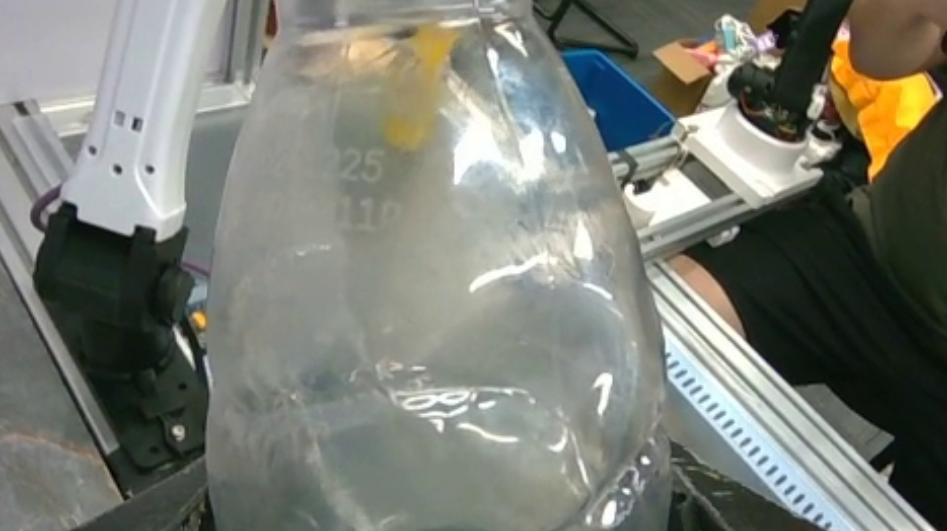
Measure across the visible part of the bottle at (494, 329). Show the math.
Physical size ≈ 5.1 cm
Opposite edges: (209, 329), (660, 329)
Apparent size = 660 − 209 = 451 px
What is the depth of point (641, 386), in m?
0.09
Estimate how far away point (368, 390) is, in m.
0.08
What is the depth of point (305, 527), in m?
0.08
